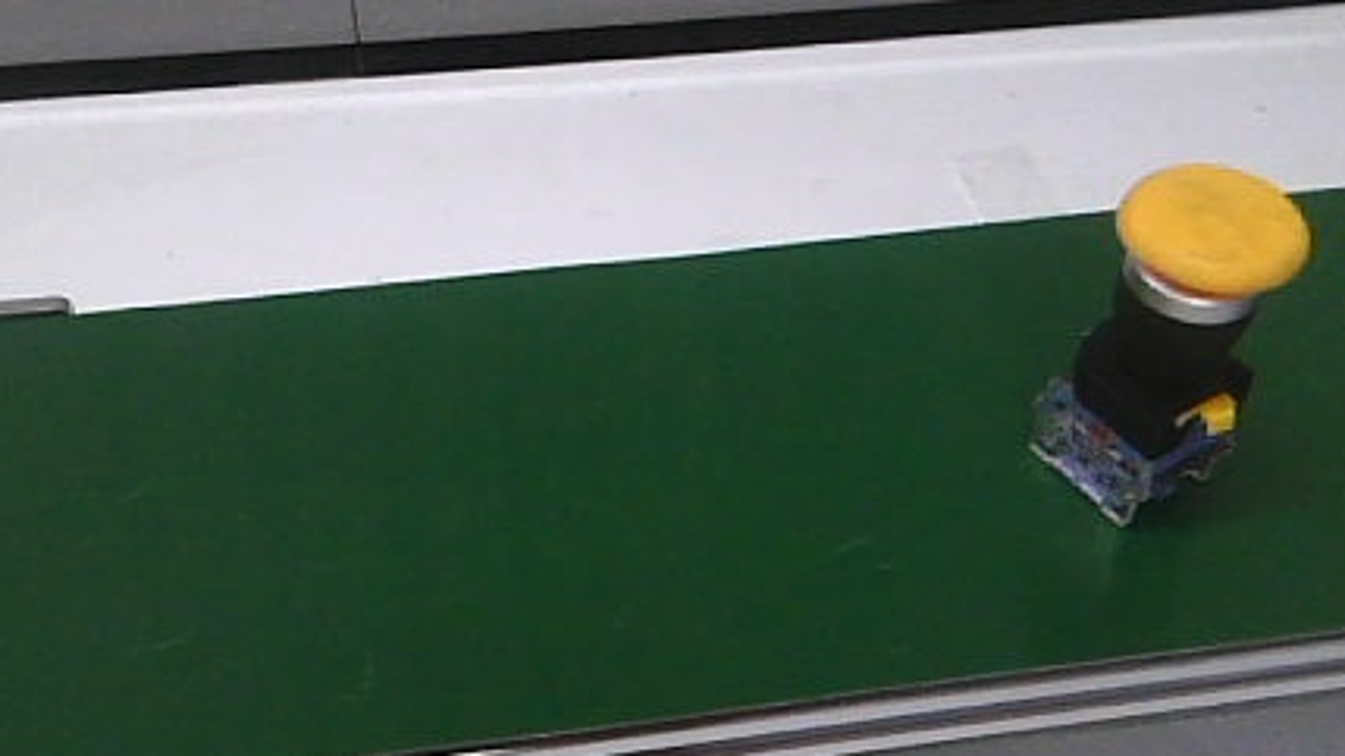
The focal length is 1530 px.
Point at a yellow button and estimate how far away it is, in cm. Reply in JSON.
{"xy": [1214, 230], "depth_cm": 31.5}
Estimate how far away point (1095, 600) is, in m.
0.34
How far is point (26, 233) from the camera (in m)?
0.52
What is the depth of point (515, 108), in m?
0.57
